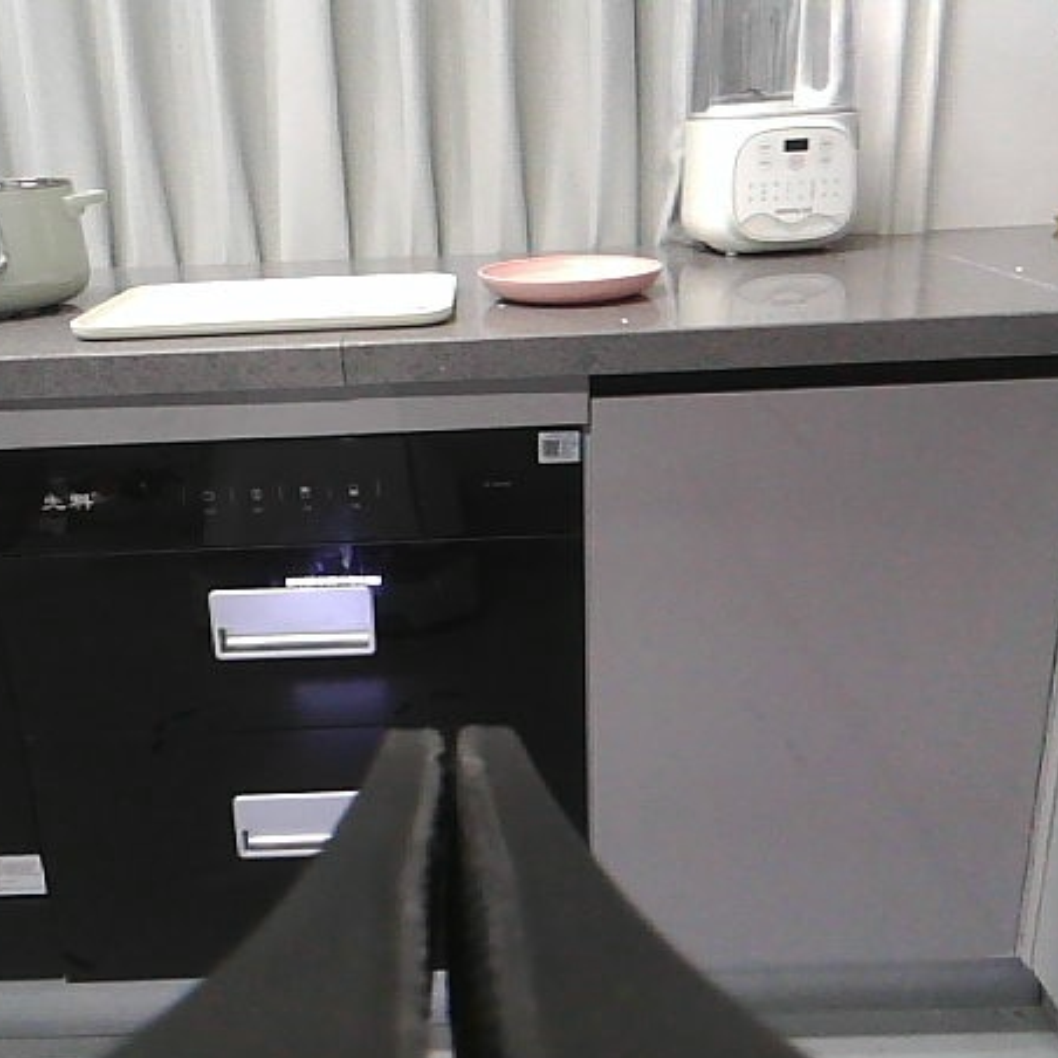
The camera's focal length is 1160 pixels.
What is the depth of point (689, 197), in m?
1.494
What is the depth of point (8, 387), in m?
1.084
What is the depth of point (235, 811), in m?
1.257
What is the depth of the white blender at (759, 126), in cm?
136.6
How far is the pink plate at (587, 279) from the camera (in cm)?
126.9
